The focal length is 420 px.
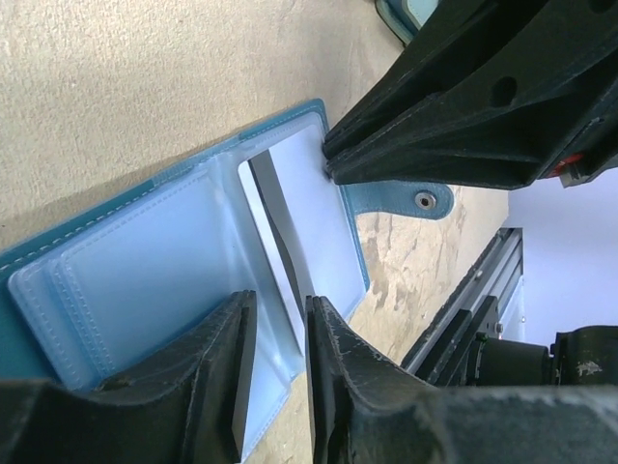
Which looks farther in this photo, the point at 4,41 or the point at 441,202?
the point at 441,202

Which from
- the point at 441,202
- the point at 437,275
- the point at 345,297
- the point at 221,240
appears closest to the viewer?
the point at 221,240

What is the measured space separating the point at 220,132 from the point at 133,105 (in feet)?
0.110

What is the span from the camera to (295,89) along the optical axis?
0.594 ft

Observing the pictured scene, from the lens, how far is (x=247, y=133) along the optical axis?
0.155 m

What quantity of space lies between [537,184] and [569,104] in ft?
1.738

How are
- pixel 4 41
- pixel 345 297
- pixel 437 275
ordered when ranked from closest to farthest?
1. pixel 4 41
2. pixel 345 297
3. pixel 437 275

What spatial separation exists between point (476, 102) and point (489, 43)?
0.035m

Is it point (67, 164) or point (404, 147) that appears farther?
point (404, 147)

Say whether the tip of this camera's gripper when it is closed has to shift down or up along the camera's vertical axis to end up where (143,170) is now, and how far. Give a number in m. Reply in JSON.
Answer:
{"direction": "up", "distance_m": 0.043}

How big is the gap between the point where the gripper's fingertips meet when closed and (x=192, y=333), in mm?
52

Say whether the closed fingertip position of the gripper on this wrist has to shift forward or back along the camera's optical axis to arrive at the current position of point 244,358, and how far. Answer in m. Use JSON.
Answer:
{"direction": "back", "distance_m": 0.018}

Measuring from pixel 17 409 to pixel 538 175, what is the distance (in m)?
0.167

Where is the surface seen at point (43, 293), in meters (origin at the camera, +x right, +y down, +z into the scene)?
(-0.061, 0.014, 0.094)

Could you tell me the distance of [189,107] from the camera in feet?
0.444

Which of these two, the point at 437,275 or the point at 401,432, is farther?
the point at 437,275

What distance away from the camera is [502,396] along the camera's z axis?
0.107 ft

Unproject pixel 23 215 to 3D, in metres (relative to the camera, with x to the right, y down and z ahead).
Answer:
(-0.068, -0.004, 0.097)

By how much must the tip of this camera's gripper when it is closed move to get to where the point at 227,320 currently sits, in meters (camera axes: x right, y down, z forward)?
(-0.011, -0.002, -0.038)

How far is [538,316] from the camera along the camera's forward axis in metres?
0.649

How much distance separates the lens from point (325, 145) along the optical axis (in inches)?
7.21

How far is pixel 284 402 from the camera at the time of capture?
169mm

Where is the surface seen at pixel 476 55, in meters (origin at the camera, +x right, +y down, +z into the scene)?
(0.059, -0.062, 0.148)

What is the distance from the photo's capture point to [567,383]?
340 millimetres

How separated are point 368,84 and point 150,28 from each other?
0.462 ft

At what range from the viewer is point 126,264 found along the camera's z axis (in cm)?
11.1

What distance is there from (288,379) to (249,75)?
4.74 inches
